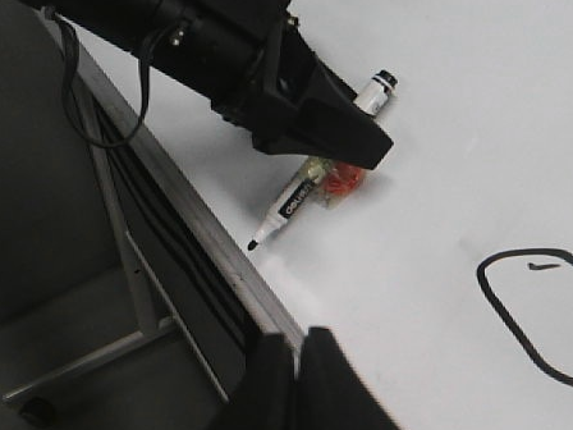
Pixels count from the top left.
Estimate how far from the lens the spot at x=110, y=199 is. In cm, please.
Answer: 107.3 centimetres.
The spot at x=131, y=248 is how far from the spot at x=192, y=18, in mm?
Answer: 850 millimetres.
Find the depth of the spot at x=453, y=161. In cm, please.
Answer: 35.2 centimetres.
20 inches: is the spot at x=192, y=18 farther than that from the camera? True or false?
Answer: False.
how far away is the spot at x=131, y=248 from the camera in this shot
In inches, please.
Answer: 42.6 inches.
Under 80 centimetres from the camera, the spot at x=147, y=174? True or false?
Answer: True.
